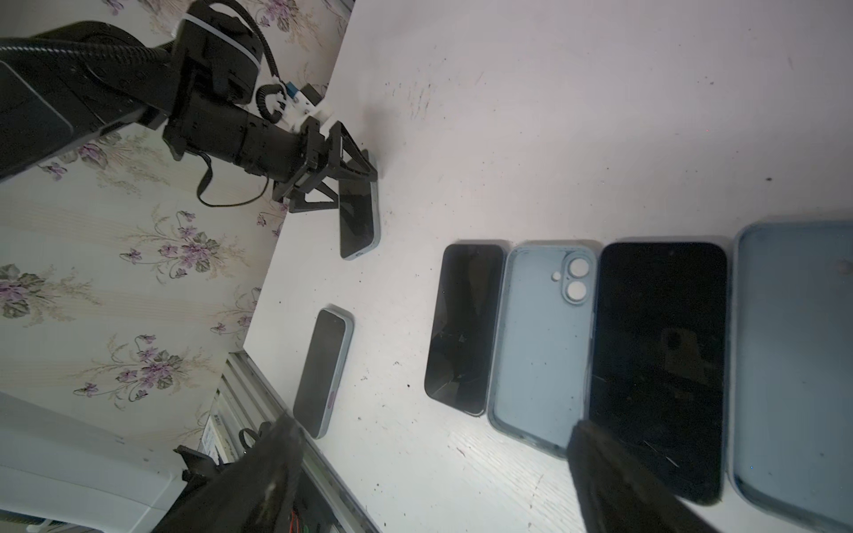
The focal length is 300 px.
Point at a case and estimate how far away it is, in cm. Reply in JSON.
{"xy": [537, 385], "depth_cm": 24.3}
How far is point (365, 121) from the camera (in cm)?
48.4
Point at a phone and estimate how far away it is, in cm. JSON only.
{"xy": [659, 334], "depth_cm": 20.0}
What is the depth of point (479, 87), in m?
0.35
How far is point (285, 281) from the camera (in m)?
0.53
